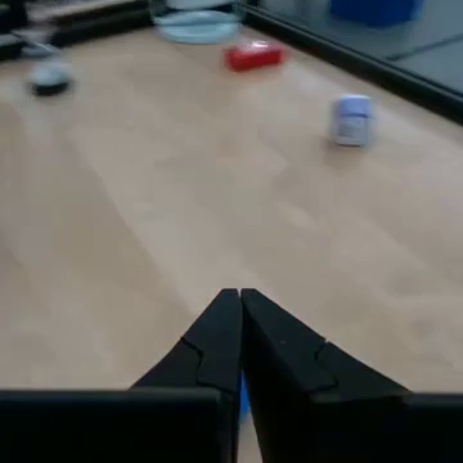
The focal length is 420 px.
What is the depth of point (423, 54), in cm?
248.3
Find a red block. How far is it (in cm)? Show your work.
Position in the image: (254, 54)
Edges: (225, 60), (287, 49)
Size in pixels = sqrt((287 - 225)**2 + (60 - 49)**2) = 63 px
Actual size ~ 7.3 cm
Depth = focal length * actual size / size in pixels = 420 * 7.3 / 63 = 48.7 cm
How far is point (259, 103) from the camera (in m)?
0.41
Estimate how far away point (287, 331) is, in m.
0.08
